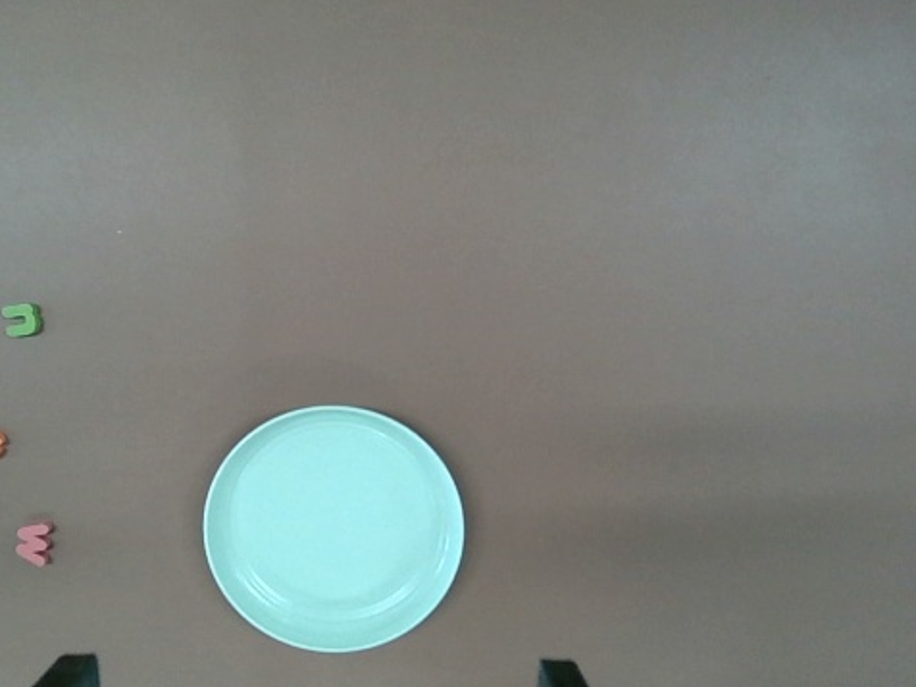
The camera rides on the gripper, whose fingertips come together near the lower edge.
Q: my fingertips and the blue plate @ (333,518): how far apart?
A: Around 16.6 in, I'd say.
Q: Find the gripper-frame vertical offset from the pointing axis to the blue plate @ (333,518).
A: Go 3.0 in down.
